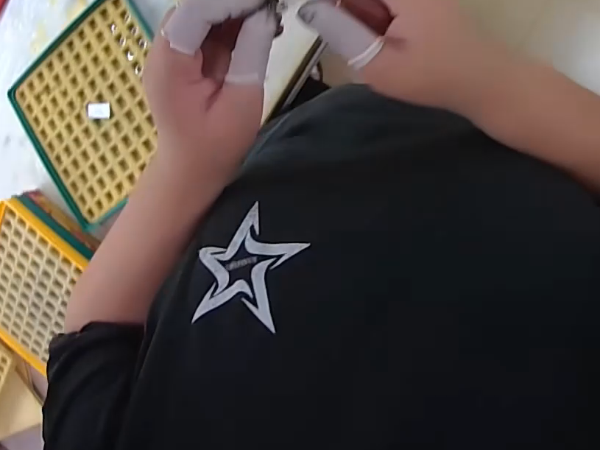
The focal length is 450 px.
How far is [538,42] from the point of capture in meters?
1.160

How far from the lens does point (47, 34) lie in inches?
23.71

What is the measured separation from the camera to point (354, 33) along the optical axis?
20.8cm

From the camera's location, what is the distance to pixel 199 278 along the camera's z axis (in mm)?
246

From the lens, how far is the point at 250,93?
0.748 ft
